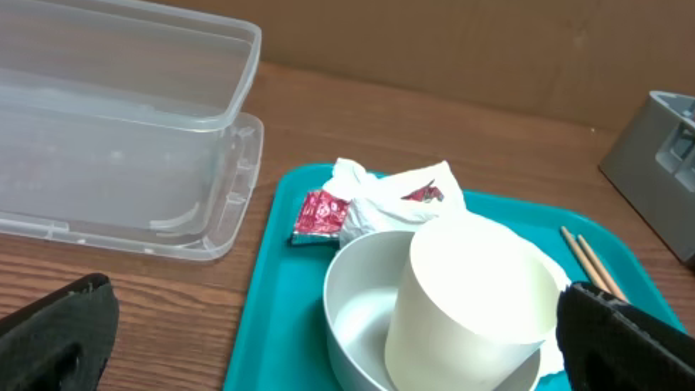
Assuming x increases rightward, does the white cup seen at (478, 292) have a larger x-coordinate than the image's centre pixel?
yes
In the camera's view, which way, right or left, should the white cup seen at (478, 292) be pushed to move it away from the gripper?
right
